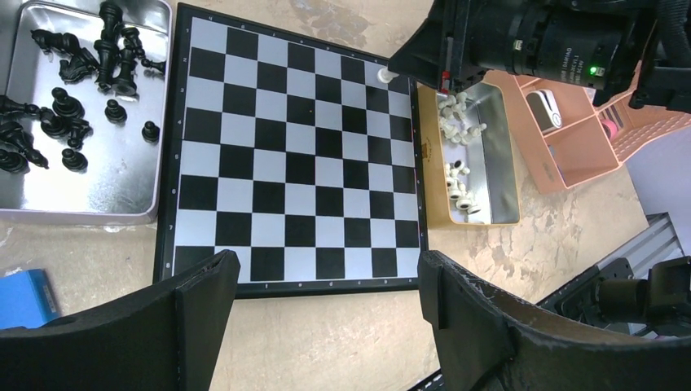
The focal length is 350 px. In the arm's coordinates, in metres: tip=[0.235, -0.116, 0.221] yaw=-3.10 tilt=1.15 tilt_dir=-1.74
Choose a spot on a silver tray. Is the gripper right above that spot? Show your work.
Silver tray: at (122, 187)
Spot straight below the gripper: (252, 278)
Error right in the picture ~ -0.114 m
Error up in the picture ~ 0.074 m
Picture right, in the arm's axes = (cos(yaw), sin(yaw)) = (cos(-3.10), sin(-3.10)) = (-0.999, -0.042)
Picture up, in the arm's axes = (-sin(yaw), cos(yaw)) = (0.042, -0.999)
Move = error right * picture right + error up * picture up = -0.114 * (-0.999, -0.042) + 0.074 * (0.042, -0.999) = (0.117, -0.069) m
Goal = tip + move = (0.235, -0.116) + (0.117, -0.069) = (0.352, -0.185) m
Distance to move = sqrt(0.117**2 + (-0.069)**2) = 0.136 m
Lined up (within 0.02 m)? 0.136 >= 0.02, so no
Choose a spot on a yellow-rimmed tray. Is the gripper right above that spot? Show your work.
Yellow-rimmed tray: at (497, 162)
Spot straight below the gripper: (252, 278)
Error right in the picture ~ 0.315 m
Error up in the picture ~ 0.161 m
Picture right, in the arm's axes = (cos(yaw), sin(yaw)) = (cos(-3.10), sin(-3.10)) = (-0.999, -0.042)
Picture up, in the arm's axes = (-sin(yaw), cos(yaw)) = (0.042, -0.999)
Move = error right * picture right + error up * picture up = 0.315 * (-0.999, -0.042) + 0.161 * (0.042, -0.999) = (-0.308, -0.174) m
Goal = tip + move = (0.235, -0.116) + (-0.308, -0.174) = (-0.073, -0.290) m
Distance to move = sqrt((-0.308)**2 + (-0.174)**2) = 0.354 m
Lined up (within 0.02 m)? 0.354 >= 0.02, so no
